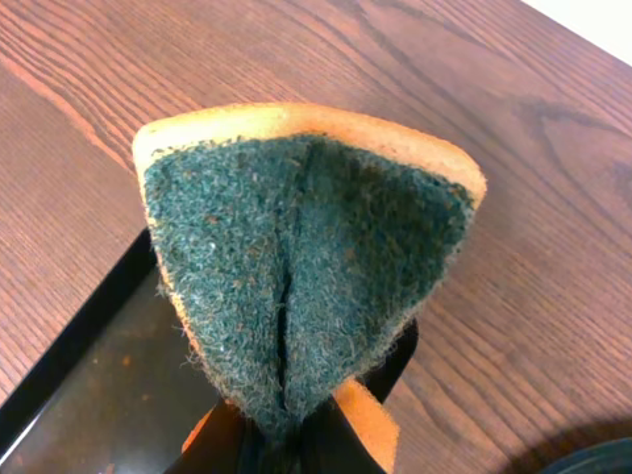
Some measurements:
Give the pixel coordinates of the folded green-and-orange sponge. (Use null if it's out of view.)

(302, 278)

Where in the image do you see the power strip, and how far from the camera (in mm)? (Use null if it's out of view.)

null

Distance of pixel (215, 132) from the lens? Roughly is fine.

Around 64 mm.

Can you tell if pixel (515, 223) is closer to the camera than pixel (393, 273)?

No.

